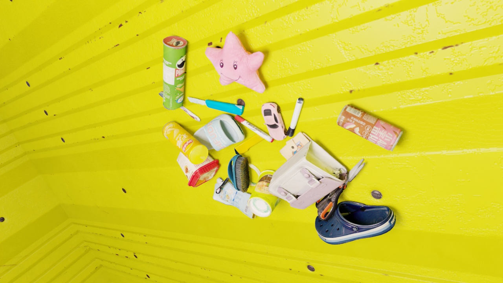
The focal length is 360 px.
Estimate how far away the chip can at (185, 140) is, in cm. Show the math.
Edges: (165, 123), (204, 161)
Physical size across the view ≈ 18.5 cm
Apparent size = √((204 - 165)² + (161 - 123)²) = 54 px
Depth = focal length × physical size / apparent size = 360 × 18.5 / 54 = 123.3 cm
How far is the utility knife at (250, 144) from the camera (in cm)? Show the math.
Edges: (235, 153), (260, 136)
Physical size across the view ≈ 9.4 cm
Apparent size = √((260 - 235)² + (153 - 136)²) = 30 px
Depth = focal length × physical size / apparent size = 360 × 9.4 / 30 = 112.8 cm
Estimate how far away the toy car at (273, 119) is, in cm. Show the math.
Edges: (268, 102), (279, 140)
Physical size across the view ≈ 11.4 cm
Apparent size = √((279 - 268)² + (140 - 102)²) = 40 px
Depth = focal length × physical size / apparent size = 360 × 11.4 / 40 = 102.6 cm
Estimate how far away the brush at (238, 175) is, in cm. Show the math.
Edges: (237, 154), (240, 190)
Physical size across the view ≈ 12.2 cm
Apparent size = √((240 - 237)² + (190 - 154)²) = 36 px
Depth = focal length × physical size / apparent size = 360 × 12.2 / 36 = 122.0 cm
